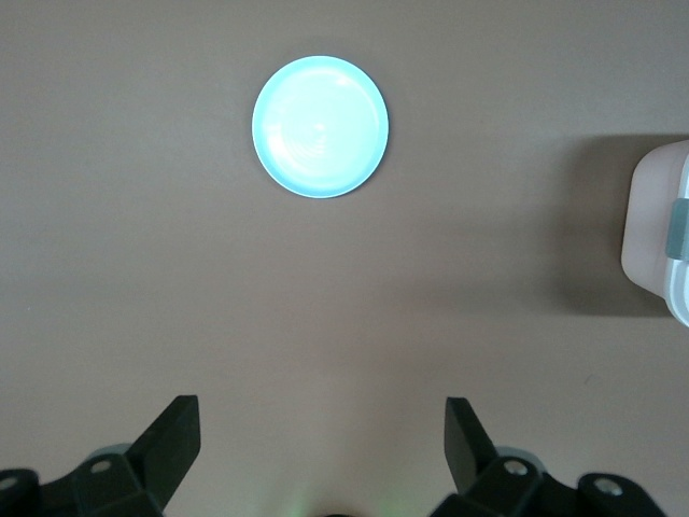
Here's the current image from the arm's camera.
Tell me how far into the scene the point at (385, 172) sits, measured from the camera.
58.7 cm
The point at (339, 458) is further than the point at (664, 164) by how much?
18.8 cm
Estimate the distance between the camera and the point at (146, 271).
63.3 cm
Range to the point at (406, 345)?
63.7 cm
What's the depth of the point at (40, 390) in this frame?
68.3 cm
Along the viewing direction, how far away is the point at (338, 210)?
60.1 cm
